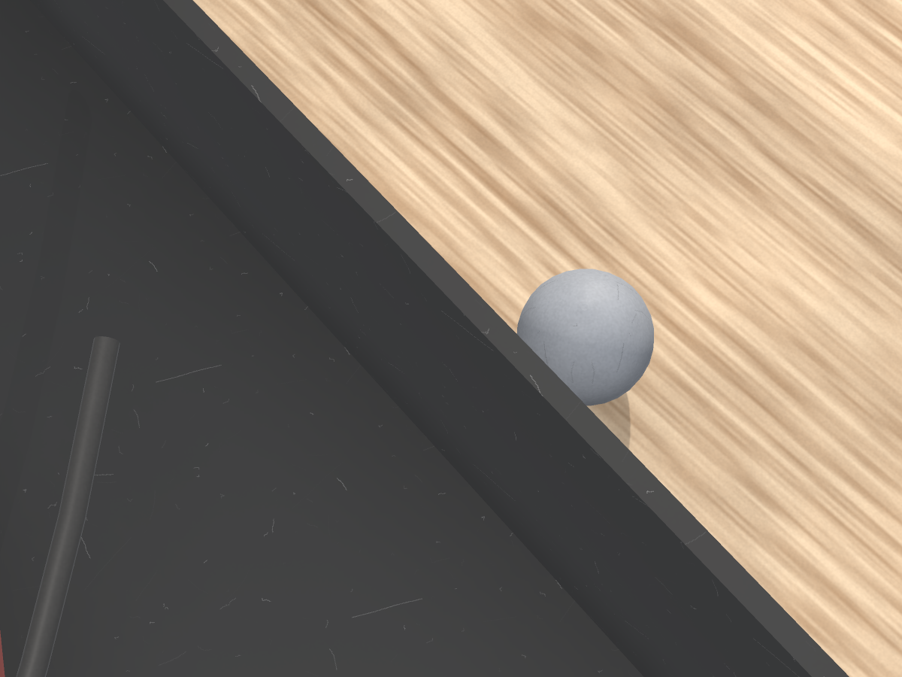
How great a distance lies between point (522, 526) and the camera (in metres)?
0.38

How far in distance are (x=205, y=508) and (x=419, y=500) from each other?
0.178ft

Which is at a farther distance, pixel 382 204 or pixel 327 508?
pixel 327 508

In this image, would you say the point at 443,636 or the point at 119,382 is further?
the point at 119,382

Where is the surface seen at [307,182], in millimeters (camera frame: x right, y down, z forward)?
(-29, -32, 326)

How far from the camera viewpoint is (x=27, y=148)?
1.488ft

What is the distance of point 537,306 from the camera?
39.0 centimetres

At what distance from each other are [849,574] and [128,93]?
0.23 meters

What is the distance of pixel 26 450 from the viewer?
0.41 metres

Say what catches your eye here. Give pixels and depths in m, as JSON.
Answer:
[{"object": "ball", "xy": [589, 332], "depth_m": 0.382}]

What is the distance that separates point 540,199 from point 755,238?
0.06 metres

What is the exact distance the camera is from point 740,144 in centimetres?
43.8

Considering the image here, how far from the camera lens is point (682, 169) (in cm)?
43.7

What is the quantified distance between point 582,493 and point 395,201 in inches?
6.11

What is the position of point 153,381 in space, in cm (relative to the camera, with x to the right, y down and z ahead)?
(-7.8, 1.1, 42.0)

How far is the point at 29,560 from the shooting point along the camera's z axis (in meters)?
0.40

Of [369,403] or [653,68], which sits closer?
[369,403]

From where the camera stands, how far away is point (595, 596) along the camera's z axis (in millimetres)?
362
